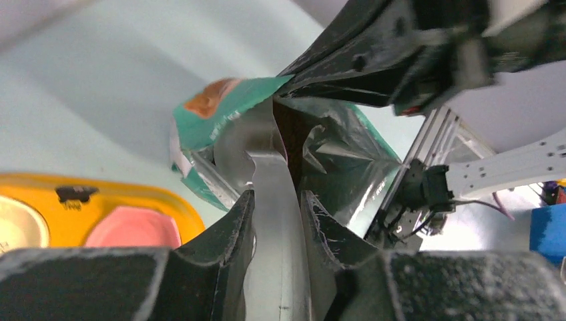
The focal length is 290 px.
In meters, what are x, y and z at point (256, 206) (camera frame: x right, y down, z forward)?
(-0.013, 0.021, 0.134)

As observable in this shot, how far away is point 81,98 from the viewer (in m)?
0.491

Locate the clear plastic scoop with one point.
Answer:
(273, 221)

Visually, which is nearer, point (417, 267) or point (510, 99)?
point (417, 267)

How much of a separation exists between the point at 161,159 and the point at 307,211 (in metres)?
0.452

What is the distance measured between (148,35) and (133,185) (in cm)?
30.4

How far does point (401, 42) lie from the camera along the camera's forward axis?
0.117 metres

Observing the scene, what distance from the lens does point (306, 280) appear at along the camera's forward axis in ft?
0.339

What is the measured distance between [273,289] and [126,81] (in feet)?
1.802

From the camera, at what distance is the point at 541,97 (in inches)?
24.85

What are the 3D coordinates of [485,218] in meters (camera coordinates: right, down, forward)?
(0.505, 0.144, 0.716)

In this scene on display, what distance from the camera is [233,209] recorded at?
0.112 metres

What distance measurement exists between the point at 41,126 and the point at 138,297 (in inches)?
22.59

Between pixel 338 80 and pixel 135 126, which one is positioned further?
pixel 135 126

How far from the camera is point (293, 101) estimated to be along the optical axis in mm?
210

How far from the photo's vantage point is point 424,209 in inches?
23.96

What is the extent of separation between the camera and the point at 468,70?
0.345 ft

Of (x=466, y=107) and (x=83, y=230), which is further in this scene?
(x=466, y=107)
